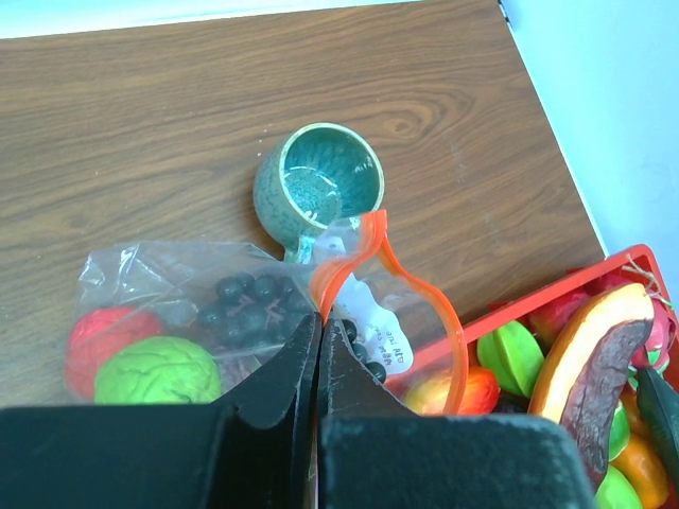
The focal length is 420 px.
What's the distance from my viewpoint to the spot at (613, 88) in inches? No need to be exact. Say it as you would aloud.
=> Twenty-two inches.
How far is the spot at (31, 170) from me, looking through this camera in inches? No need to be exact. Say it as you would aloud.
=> Thirteen inches.
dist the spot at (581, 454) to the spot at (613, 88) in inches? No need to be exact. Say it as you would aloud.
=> Nineteen inches.
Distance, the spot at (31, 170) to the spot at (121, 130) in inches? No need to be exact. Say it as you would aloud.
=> Three inches.
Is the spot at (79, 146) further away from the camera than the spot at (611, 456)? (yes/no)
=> No.
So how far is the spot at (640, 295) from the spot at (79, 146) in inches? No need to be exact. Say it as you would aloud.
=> Twenty-two inches.
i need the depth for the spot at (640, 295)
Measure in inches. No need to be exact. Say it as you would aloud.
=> Seventeen inches.
